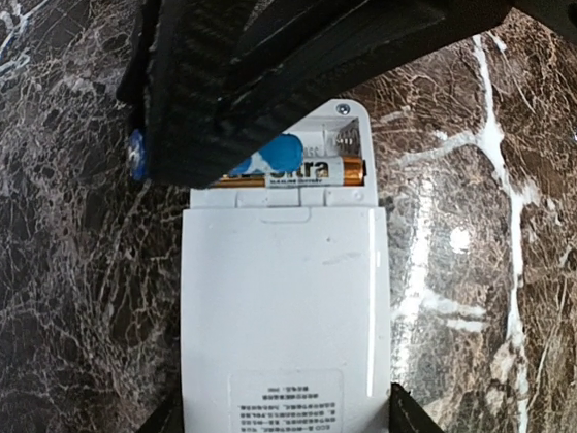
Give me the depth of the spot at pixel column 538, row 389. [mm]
roughly 103 millimetres

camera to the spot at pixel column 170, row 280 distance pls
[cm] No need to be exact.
roughly 10 centimetres

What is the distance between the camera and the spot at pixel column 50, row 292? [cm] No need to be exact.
roughly 10 centimetres

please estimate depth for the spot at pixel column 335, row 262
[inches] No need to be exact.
roughly 3 inches

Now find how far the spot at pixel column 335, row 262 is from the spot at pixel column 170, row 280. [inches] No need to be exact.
roughly 2 inches

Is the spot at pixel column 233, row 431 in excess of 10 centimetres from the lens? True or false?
false

